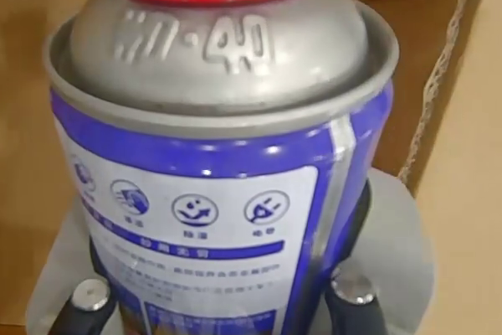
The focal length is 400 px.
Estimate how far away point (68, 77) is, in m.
0.069
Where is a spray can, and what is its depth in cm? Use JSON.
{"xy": [222, 85], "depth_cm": 5.6}
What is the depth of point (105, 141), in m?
0.061
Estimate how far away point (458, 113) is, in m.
0.195
